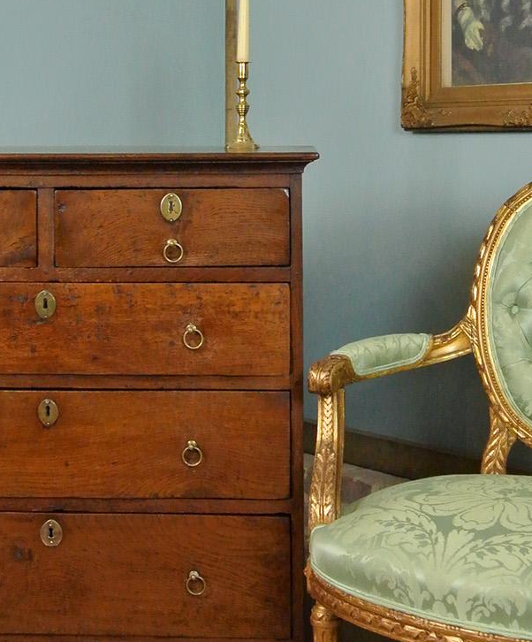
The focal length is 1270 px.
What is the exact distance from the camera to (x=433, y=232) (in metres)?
3.91

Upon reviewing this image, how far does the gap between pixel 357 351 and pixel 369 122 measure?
1308mm

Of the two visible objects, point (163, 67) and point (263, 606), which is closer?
point (263, 606)

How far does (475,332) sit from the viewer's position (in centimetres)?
314

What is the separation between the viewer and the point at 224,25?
447 centimetres

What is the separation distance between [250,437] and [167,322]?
34cm

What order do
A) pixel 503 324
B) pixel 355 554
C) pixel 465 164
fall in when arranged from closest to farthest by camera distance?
pixel 355 554 → pixel 503 324 → pixel 465 164

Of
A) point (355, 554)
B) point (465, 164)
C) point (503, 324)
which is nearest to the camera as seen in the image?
point (355, 554)

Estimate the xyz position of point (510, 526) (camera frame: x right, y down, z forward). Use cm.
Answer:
(49, 41, 256)

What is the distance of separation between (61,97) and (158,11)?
50cm

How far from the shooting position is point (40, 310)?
3013 mm

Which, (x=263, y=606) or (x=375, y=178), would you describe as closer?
(x=263, y=606)

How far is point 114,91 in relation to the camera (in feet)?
13.8

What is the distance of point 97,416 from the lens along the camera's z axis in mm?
3053

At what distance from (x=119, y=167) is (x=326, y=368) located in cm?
68

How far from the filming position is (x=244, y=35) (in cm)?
320

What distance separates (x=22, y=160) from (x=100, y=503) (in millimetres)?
841

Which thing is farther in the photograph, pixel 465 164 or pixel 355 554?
pixel 465 164

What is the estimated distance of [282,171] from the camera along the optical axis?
2.96 m

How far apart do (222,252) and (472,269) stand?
109 cm

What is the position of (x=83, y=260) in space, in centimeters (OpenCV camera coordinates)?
(-43, -14, 300)

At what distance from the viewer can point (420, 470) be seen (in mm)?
3998

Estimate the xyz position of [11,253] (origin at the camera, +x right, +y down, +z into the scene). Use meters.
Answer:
(-0.60, -0.16, 3.00)
